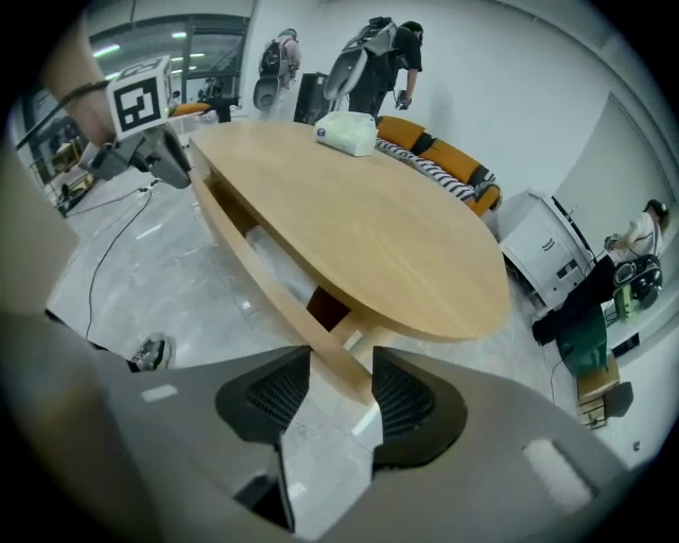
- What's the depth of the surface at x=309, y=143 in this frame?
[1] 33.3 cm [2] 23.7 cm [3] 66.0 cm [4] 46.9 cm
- 1
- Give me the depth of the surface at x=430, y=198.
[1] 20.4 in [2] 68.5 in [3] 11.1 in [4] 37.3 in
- 3
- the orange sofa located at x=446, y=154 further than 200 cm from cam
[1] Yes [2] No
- 2
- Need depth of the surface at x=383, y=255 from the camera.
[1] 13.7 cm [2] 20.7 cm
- 1
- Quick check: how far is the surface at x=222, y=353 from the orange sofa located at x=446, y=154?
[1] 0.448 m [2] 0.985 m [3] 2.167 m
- 3
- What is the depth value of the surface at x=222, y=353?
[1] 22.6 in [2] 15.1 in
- 2
